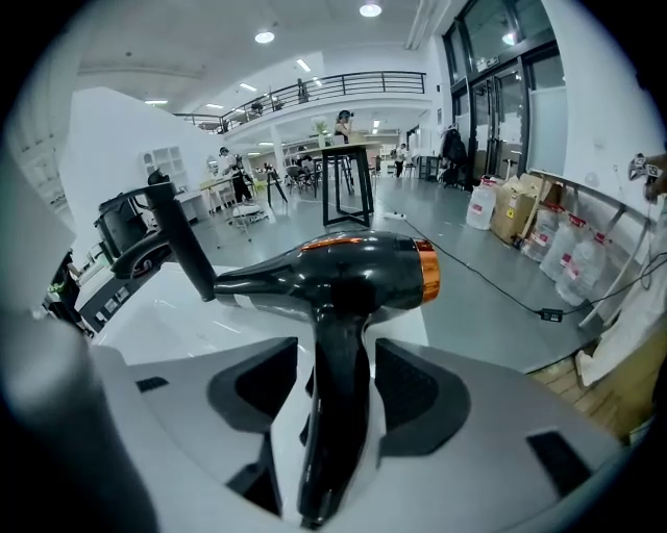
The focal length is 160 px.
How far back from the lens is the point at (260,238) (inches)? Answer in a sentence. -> Seen from the camera, the point at (260,238) lies at a depth of 62.1 in.
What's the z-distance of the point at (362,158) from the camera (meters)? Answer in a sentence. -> Relative to the camera, the point at (362,158) sits at a depth of 1.242 m.
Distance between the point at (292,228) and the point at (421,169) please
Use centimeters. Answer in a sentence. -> The actual distance between the point at (292,228) and the point at (421,169) is close to 480.8 cm.
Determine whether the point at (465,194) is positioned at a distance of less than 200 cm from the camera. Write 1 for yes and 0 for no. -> 0
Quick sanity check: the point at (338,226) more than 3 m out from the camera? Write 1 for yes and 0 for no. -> 0
